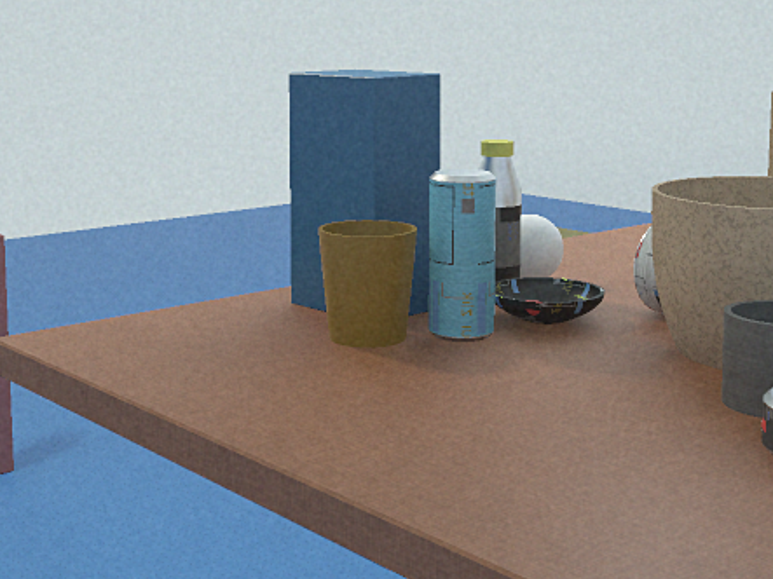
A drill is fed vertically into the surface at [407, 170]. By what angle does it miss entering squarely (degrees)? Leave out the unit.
90

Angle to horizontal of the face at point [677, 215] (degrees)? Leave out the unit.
90

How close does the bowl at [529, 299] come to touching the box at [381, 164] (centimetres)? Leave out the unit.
5

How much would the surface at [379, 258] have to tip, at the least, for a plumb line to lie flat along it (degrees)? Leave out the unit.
5

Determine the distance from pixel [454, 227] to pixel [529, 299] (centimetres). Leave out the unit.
16

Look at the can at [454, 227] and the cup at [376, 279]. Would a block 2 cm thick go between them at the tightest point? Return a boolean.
false

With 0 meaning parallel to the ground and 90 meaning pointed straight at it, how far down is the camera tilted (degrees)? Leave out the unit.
13

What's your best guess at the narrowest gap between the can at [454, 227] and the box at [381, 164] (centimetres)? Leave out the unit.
5

